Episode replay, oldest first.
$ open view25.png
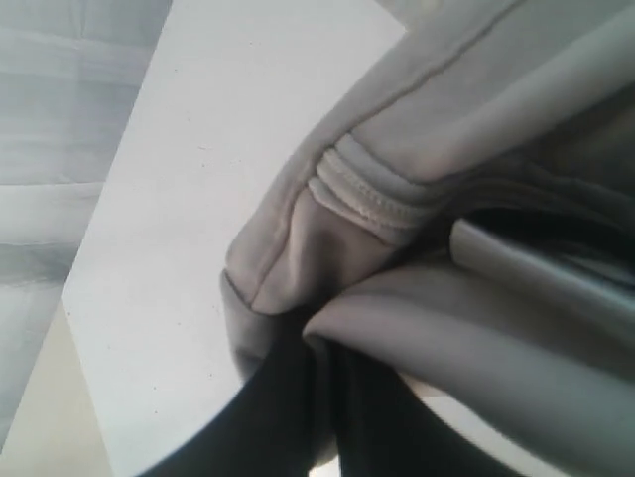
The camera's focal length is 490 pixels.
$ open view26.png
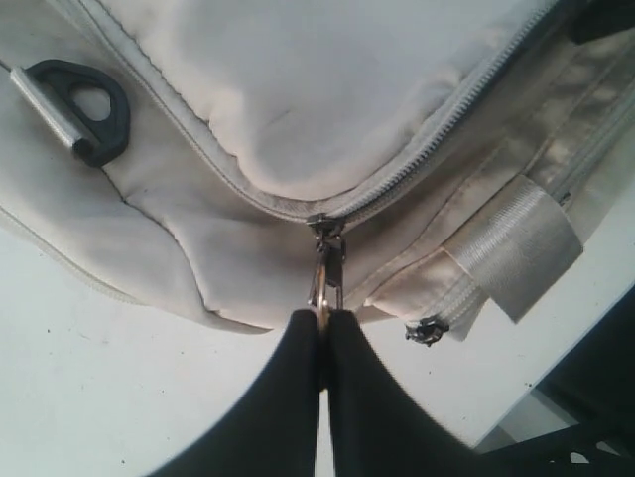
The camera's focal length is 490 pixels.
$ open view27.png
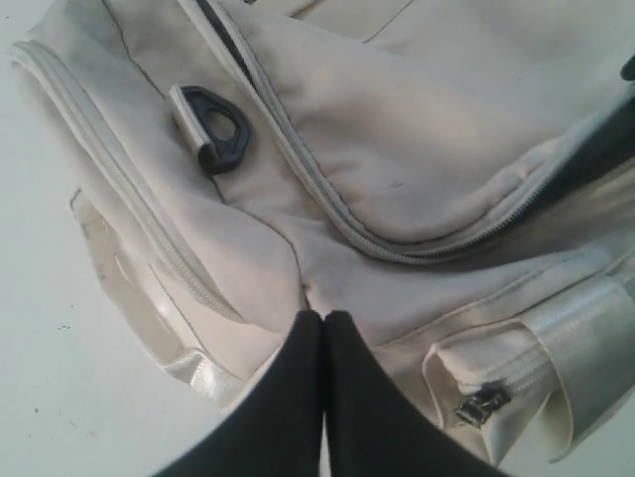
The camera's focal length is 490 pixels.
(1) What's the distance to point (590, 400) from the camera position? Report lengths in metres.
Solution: 0.174
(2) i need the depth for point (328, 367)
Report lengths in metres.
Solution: 0.091
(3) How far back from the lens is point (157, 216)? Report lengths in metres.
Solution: 0.190
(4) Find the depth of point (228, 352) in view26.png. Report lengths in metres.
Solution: 0.322
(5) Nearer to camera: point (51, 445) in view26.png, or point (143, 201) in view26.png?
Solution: point (143, 201) in view26.png
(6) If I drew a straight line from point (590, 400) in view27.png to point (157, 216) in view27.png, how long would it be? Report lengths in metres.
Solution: 0.172
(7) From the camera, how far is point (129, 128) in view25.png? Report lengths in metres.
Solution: 0.626
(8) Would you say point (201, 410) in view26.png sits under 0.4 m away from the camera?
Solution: Yes.
